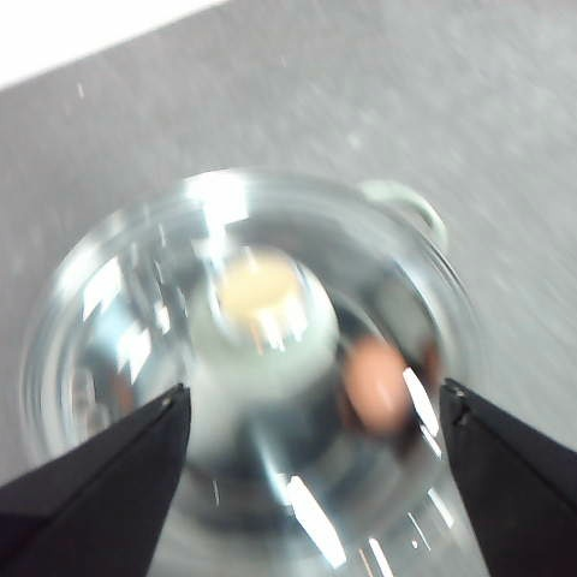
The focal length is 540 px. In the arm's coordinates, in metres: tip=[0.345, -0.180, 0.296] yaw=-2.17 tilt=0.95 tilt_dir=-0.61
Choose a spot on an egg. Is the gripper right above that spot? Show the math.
Egg: at (376, 391)
Where the gripper would land: (309, 563)
Error right in the picture ≈ 0.041 m
Error up in the picture ≈ 0.084 m
Picture right, in the arm's axes = (cos(yaw), sin(yaw)) = (cos(-2.17), sin(-2.17)) = (-0.564, -0.826)
Picture up, in the arm's axes = (-sin(yaw), cos(yaw)) = (0.826, -0.564)
Move = error right * picture right + error up * picture up = 0.041 * (-0.564, -0.826) + 0.084 * (0.826, -0.564) = (0.046, -0.081) m
Target = tip + move = (0.345, -0.180) + (0.046, -0.081) = (0.391, -0.261) m
Length of the move = sqrt(0.046^2 + (-0.081)^2) = 0.093 m
Lined up (within 0.02 m)? 0.093 >= 0.02, so no
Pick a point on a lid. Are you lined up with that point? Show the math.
Lid: at (310, 317)
Where the gripper would land: (309, 563)
Error right in the picture ≈ 0.000 m
Error up in the picture ≈ 0.082 m
Picture right, in the arm's axes = (cos(yaw), sin(yaw)) = (cos(-2.17), sin(-2.17)) = (-0.564, -0.826)
Picture up, in the arm's axes = (-sin(yaw), cos(yaw)) = (0.826, -0.564)
Move = error right * picture right + error up * picture up = 0.000 * (-0.564, -0.826) + 0.082 * (0.826, -0.564) = (0.068, -0.046) m
Target = tip + move = (0.345, -0.180) + (0.068, -0.046) = (0.413, -0.226) m
Length of the move = sqrt(0.068^2 + (-0.046)^2) = 0.082 m
Lined up (within 0.02 m)? 0.082 >= 0.02, so no
